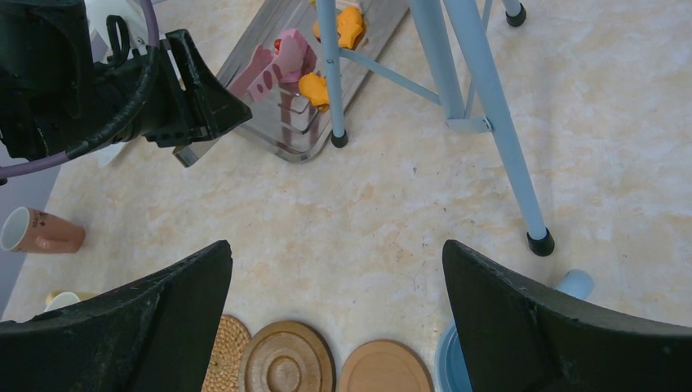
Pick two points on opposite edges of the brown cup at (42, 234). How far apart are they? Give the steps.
True span ≈ 6.6 cm
Opposite edges: (41, 253), (44, 211)
Span in pixels = √((44 − 41)² + (253 − 211)²) = 42 px
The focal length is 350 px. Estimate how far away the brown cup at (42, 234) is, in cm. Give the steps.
Distance from the camera = focal length × true span ÷ span in pixels = 350 × 6.6 ÷ 42 = 55.0 cm
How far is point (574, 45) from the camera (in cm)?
35.2
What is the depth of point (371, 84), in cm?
44.3
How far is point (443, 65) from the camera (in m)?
0.270
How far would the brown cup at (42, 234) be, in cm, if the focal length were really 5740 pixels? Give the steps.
Distance from the camera = focal length × true span ÷ span in pixels = 5740 × 6.6 ÷ 42 = 902.0 cm
